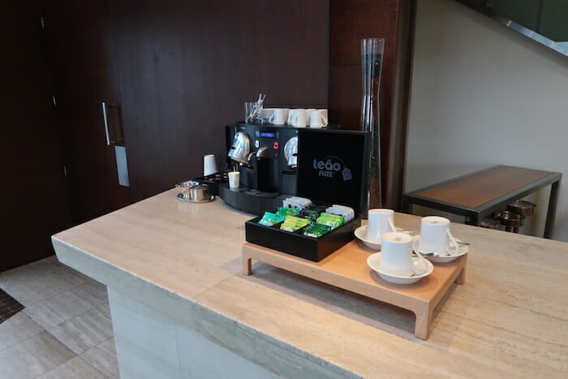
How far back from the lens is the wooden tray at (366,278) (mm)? ~1030mm
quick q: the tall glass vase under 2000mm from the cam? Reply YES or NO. YES
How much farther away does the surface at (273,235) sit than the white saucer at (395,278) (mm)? ~179mm
